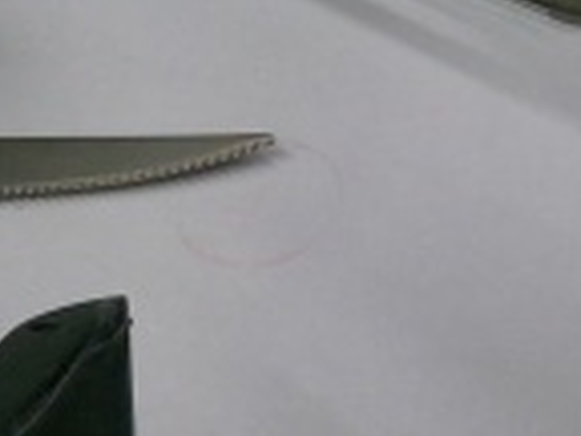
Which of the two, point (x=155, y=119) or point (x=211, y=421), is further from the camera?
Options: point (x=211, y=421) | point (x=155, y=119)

point (x=155, y=119)

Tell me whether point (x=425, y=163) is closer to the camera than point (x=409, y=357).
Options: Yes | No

No

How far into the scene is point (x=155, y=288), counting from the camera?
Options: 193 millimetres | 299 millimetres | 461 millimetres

193 millimetres

